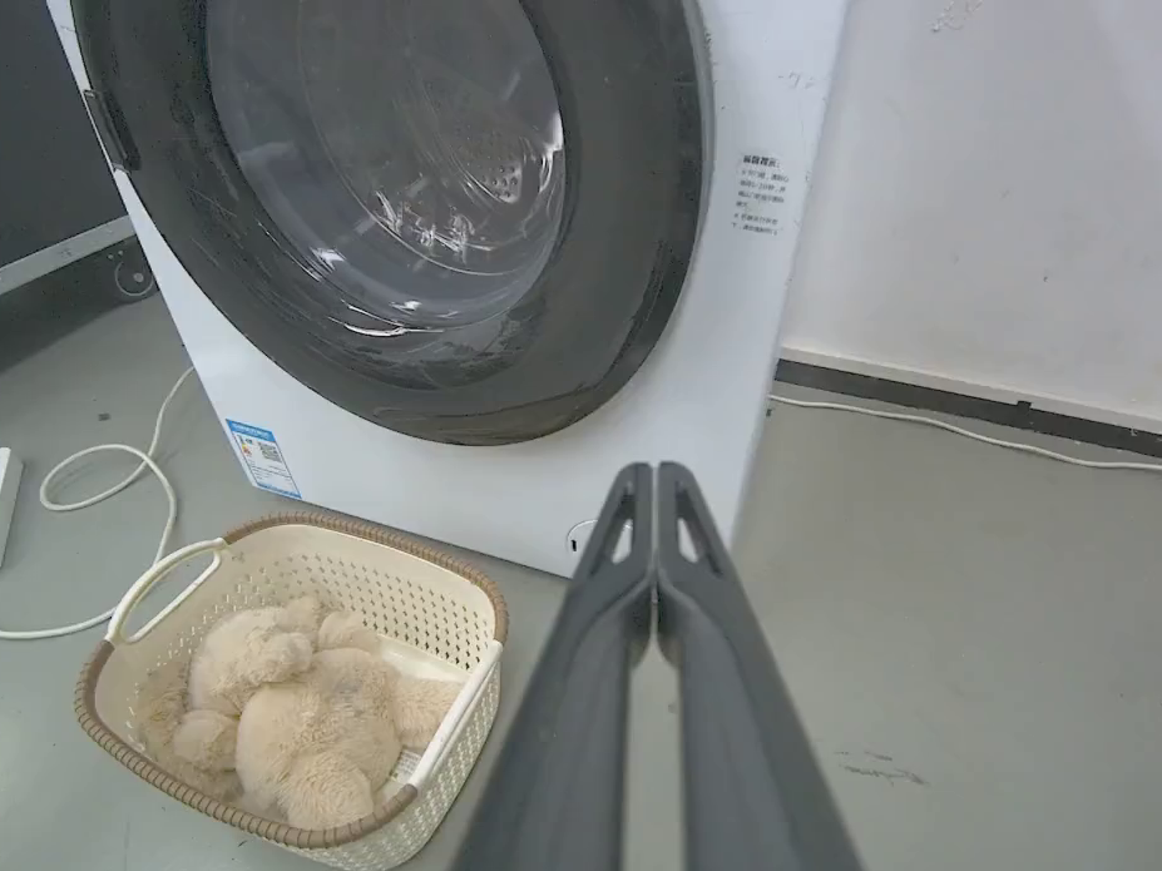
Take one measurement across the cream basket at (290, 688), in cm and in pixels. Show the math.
True span ≈ 25.7 cm
Edges: (232, 825), (361, 524)
Apparent span = √((361 − 232)² + (825 − 524)²) = 327 px
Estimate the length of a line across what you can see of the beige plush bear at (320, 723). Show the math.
True span ≈ 12.1 cm
Edges: (265, 686), (390, 769)
Apparent span = √((390 − 265)² + (769 − 686)²) = 150 px
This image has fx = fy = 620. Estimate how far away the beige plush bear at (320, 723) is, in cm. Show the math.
Distance = focal length × true span ÷ apparent span = 620 × 12.1 ÷ 150 = 50.0 cm
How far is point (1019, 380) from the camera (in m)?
0.941
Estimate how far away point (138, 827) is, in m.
0.500
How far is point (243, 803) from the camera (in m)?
0.477
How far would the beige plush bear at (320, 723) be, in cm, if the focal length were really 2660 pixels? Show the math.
Distance = focal length × true span ÷ apparent span = 2660 × 12.1 ÷ 150 = 214.6 cm
